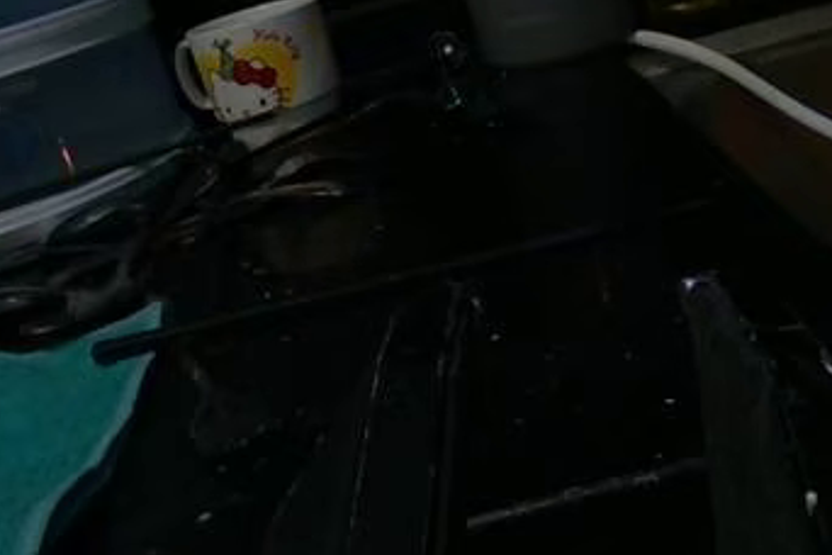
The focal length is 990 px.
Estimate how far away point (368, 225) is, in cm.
46.2
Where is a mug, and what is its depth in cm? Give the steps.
Pixel: (259, 64)
Edges: (239, 13), (279, 133)
Span in pixels = √((279 - 239)² + (133 - 13)²) = 126 px
Physical span ≈ 7.9 cm
Depth = focal length × physical span / span in pixels = 990 × 7.9 / 126 = 62.1 cm
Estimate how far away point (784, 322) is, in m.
0.091
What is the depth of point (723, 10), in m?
0.722
